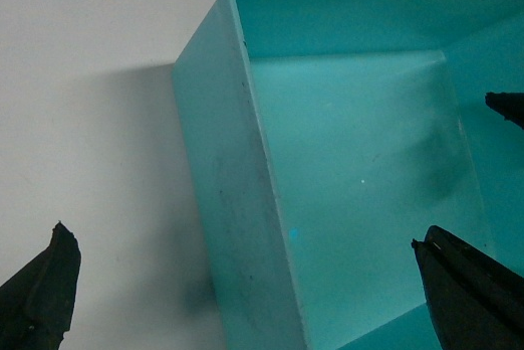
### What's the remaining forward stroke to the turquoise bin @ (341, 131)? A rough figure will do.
22 centimetres

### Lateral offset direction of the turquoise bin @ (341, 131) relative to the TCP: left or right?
Right

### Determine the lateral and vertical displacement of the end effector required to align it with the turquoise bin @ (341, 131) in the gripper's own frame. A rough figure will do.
9 centimetres to the right, 8 centimetres down

